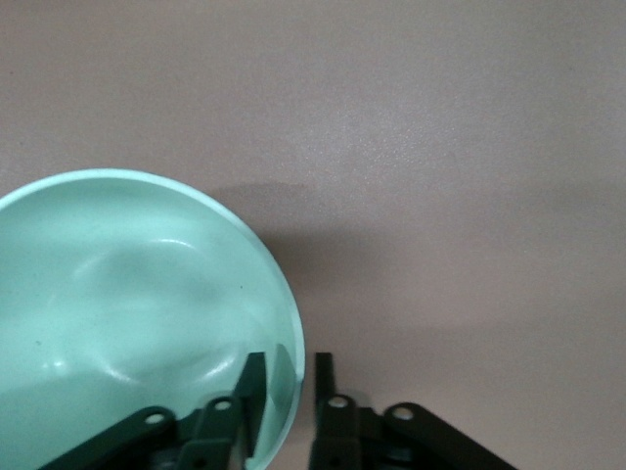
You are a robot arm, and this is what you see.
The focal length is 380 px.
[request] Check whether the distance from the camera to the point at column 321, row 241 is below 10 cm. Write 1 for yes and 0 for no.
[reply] 0
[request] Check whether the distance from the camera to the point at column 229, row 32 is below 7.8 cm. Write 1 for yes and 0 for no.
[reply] 0
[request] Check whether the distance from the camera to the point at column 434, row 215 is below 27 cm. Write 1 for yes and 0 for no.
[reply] 1
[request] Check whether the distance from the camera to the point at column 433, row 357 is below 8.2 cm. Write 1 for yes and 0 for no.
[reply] 0
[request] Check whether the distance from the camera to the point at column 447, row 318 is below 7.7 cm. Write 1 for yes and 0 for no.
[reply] 0
